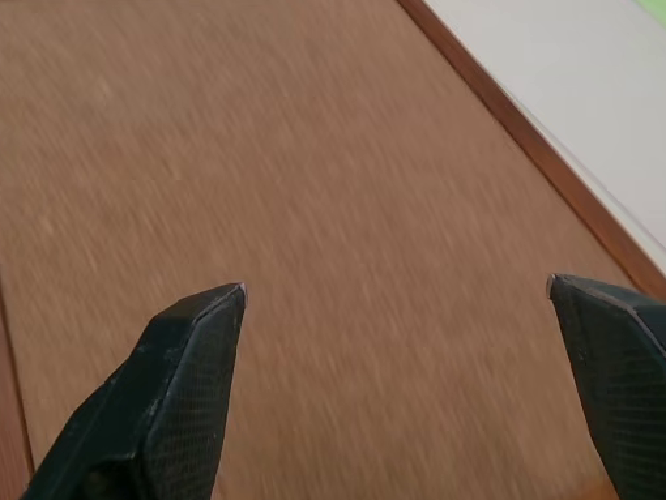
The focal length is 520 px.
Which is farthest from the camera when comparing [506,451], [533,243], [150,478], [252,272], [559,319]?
[533,243]

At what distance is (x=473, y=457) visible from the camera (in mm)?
193

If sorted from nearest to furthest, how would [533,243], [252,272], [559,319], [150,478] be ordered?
[150,478]
[559,319]
[252,272]
[533,243]

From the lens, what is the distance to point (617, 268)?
0.251 meters

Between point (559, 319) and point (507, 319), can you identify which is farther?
point (507, 319)

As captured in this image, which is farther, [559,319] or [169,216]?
[169,216]

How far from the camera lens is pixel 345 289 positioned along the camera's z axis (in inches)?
8.81

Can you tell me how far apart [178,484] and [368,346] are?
0.147 meters

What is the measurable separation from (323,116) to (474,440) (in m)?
0.178

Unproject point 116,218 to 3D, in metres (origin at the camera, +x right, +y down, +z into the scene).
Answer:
(-0.094, -0.014, 0.227)

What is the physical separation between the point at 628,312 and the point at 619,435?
0.76 inches

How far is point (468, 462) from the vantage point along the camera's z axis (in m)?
0.191

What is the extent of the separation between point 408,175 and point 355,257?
0.059 m

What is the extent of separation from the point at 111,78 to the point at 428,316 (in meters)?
0.204

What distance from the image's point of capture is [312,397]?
0.647 feet

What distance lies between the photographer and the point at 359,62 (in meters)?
0.308

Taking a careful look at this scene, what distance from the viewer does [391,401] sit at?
7.88 inches

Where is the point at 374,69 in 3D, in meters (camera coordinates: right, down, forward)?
(0.025, -0.108, 0.306)

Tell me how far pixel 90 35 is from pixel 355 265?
20.2 centimetres

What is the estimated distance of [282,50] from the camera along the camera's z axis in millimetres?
304

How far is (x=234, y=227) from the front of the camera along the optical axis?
232 millimetres

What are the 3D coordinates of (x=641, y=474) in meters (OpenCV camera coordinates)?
(0.043, 0.032, 0.070)
